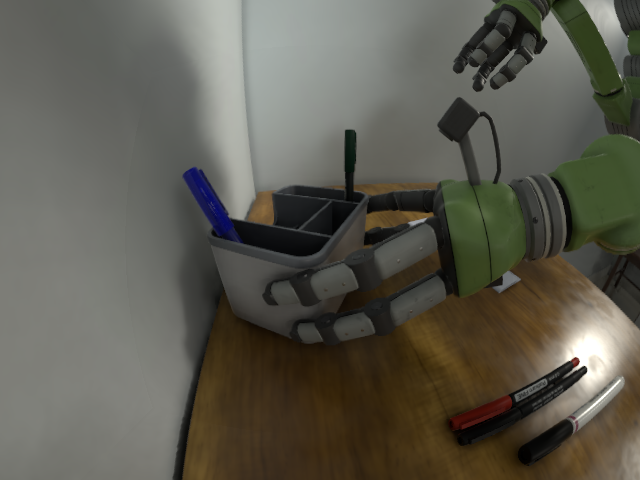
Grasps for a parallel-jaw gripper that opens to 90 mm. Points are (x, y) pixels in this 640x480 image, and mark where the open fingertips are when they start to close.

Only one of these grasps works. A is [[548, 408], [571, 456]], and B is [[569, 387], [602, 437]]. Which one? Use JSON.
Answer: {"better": "A", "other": "blocked"}

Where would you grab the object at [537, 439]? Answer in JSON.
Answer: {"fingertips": [[557, 408], [567, 454]]}

